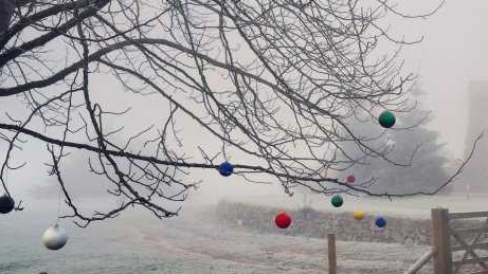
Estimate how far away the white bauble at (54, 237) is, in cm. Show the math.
Opposite edges: (41, 237), (68, 237)
Actual size ≈ 27.2 cm
Size in the image = 68 − 41 = 27 px
Focal length ≈ 560 px
Depth = focal length × actual size ÷ size in the image = 560 × 27.2 ÷ 27 = 564.1 cm
